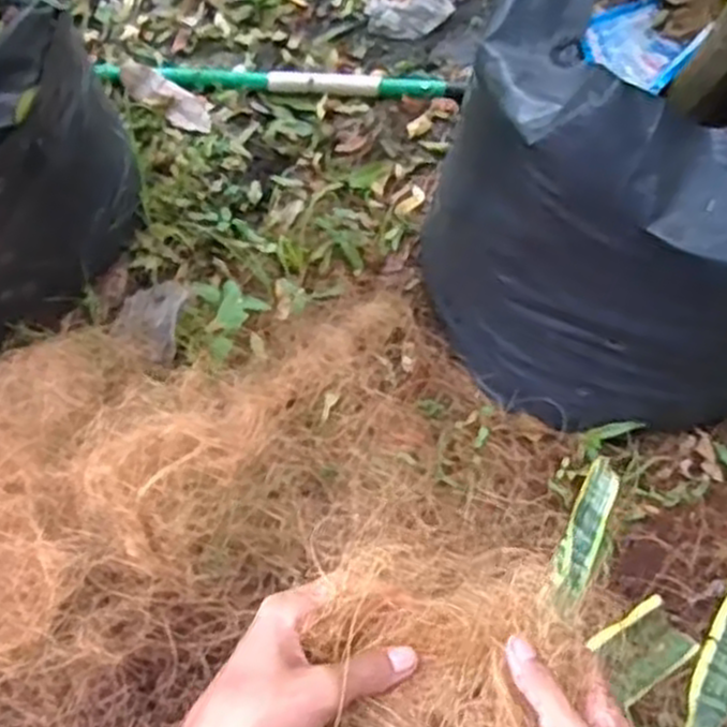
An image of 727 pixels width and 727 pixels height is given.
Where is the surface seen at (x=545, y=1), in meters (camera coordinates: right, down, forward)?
(0.129, -0.262, 0.659)

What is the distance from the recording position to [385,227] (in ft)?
2.877

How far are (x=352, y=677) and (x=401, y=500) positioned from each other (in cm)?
31.6

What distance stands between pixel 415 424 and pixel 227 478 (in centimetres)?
17.6

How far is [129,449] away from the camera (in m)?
0.636

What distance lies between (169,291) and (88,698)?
0.380 meters

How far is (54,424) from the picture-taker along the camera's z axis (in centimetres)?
67.7

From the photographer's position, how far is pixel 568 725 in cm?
37.4

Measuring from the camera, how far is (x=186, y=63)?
102.4cm

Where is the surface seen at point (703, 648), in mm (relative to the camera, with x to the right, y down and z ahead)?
(254, 219, 650)

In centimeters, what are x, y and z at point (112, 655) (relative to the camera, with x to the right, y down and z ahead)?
(-18.4, 21.4, 57.8)

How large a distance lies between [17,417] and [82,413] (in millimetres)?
56

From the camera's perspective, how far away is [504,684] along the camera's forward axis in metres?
0.401

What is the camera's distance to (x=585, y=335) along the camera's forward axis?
66.0cm

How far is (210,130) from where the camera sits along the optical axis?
38.11 inches

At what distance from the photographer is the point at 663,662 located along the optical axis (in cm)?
64.2

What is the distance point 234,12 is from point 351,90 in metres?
0.219
